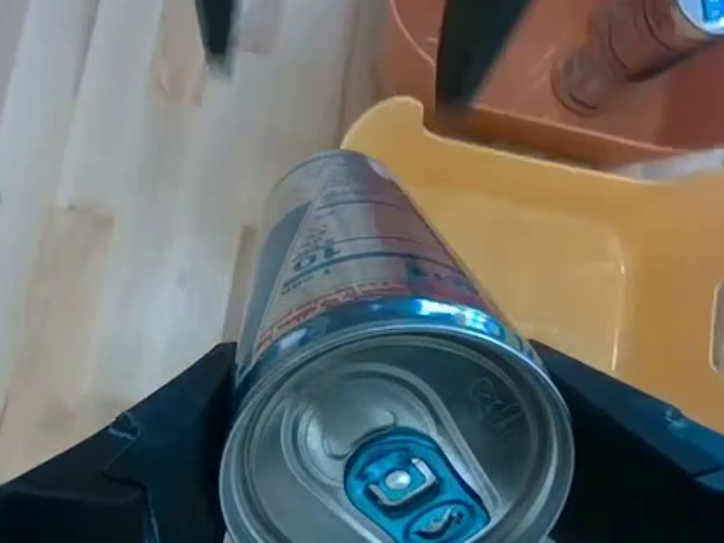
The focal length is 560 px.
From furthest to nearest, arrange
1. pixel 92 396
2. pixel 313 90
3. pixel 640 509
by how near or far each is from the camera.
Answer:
pixel 313 90 → pixel 92 396 → pixel 640 509

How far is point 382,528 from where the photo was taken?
80 millimetres

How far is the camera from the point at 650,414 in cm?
7.6

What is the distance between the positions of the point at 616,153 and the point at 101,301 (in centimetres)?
37.5

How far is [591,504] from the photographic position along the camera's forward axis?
3.08 inches

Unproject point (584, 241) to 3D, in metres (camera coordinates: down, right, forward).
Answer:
(-0.024, 0.173, 0.445)

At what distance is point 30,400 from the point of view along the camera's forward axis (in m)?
0.363

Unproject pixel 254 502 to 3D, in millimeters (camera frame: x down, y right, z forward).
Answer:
(33, -15, 78)

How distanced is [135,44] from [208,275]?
0.177 meters

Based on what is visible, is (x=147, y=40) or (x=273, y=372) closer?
(x=273, y=372)

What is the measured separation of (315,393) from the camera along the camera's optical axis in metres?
0.075

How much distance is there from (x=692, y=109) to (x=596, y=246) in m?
0.124

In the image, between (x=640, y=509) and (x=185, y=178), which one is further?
(x=185, y=178)

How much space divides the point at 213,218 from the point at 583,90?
0.292 meters

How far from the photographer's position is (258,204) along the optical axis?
1.327 feet

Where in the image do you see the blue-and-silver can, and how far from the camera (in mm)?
[384,424], 78 mm

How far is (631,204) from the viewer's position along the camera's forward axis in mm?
405

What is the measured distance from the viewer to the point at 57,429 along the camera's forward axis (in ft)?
1.196
